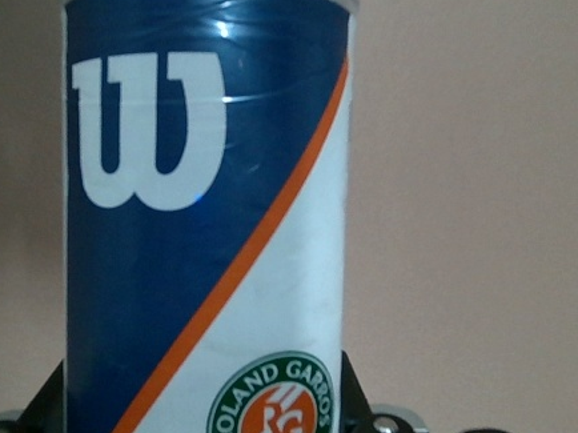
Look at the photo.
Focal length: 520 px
How far back from the lens is the tennis can at (212, 200) (m)? 0.097 metres
Does the surface at (37, 87) fall at a range of less than 0.09 metres from the camera? Yes or no? No
Using depth, how far is the tennis can at (212, 200) from the surface at (208, 168) (m)? 0.006 metres
does the surface at (145, 183) exceed 0.2 metres in distance from the camera
Yes or no? No
Checking: how far is the surface at (248, 99) from my camera right now (m)? 0.096 metres
the surface at (15, 313) further from lens than the surface at (208, 168)
Yes or no? Yes
Range to the surface at (243, 80) (m)? 0.095 metres
